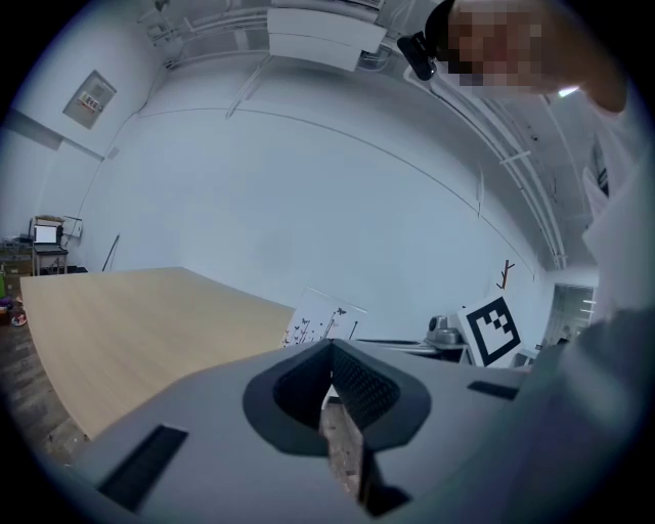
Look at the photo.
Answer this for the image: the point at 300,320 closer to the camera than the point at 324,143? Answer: Yes.
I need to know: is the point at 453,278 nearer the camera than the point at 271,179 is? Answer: No.
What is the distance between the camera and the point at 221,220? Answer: ~893mm.
